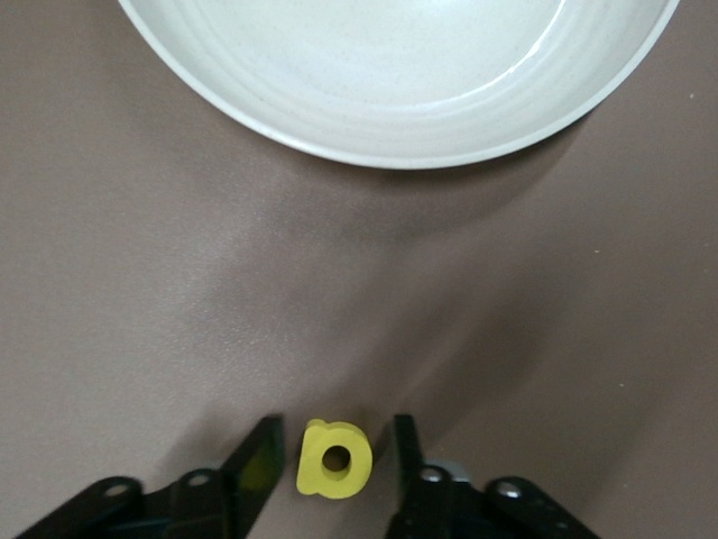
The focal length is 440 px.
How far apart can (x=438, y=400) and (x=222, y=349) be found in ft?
0.265

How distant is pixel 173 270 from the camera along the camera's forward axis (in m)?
0.156

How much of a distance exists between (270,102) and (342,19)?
0.045 meters

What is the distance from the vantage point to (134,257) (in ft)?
0.510

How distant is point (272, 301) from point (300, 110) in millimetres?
68

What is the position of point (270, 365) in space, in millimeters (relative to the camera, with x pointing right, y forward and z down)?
(-33, 157, 33)

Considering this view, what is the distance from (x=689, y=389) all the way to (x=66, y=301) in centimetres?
23.5

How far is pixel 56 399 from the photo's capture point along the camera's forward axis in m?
0.152

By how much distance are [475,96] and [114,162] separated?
13.5cm

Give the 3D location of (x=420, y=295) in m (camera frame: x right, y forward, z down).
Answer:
(0.021, 0.162, 0.008)

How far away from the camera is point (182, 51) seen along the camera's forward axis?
5.50 inches

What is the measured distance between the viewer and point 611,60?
15.3cm

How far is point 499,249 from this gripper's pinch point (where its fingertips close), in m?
0.095

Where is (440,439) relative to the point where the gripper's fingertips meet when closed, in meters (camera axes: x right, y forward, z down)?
(0.039, -0.004, -0.001)

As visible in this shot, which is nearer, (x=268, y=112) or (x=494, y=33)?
(x=268, y=112)

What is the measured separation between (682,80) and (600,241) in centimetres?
7.4

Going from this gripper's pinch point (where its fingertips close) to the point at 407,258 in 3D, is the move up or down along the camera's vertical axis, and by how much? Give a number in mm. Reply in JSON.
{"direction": "up", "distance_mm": 68}

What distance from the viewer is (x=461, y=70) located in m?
0.164

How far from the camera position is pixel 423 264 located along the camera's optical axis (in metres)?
0.162

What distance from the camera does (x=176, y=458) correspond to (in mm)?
154

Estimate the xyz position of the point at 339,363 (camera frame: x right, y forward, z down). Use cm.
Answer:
(-0.8, 15.9, 3.2)

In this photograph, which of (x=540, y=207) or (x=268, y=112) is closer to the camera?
(x=268, y=112)

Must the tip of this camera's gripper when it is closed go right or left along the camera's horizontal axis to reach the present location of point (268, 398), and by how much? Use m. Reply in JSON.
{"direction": "left", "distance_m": 0.024}

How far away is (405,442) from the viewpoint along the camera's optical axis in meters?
0.137
